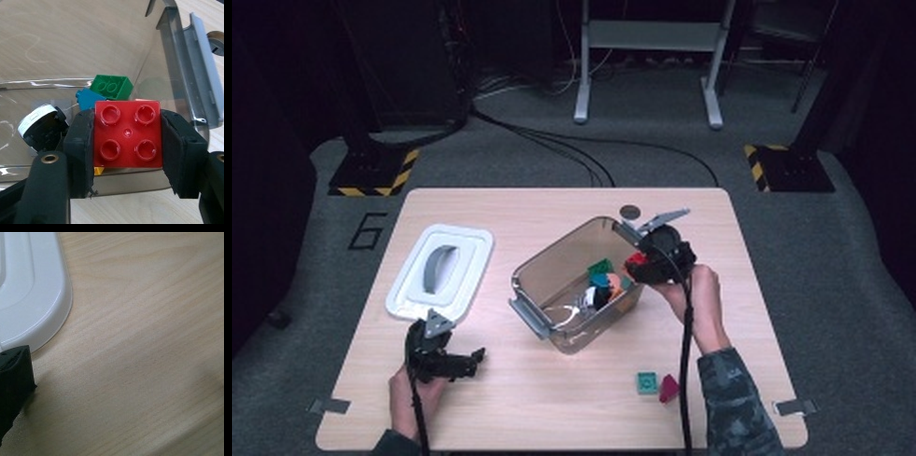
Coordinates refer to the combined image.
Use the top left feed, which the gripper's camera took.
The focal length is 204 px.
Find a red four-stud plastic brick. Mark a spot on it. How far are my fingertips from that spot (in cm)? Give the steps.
Where the fingertips would meet: pixel (124, 123), depth ≈ 11.2 cm
Red four-stud plastic brick: pixel (127, 136), depth ≈ 9.6 cm
Forward = object depth − fingertip depth = 9.6 − 11.2 = -1.6 cm
Right of the fingertips ≈ 0.0 cm
Down from the fingertips ≈ 0.5 cm
Total distance = √(forward² + right² + down²) = √((-1.6)² + 0.0² + 0.5²) = 1.7 cm
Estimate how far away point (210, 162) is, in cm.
6.8
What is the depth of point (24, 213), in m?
0.05
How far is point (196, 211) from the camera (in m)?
0.22
